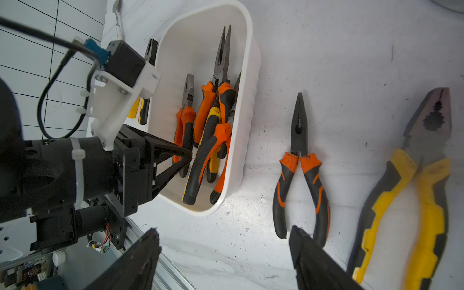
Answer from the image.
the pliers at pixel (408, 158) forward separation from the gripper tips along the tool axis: 5.7 cm
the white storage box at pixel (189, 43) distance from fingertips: 27.1 cm
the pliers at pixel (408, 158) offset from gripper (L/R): right 15.5 cm
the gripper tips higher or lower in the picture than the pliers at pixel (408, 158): lower
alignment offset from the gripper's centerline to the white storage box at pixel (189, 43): left 6.1 cm and up 10.7 cm
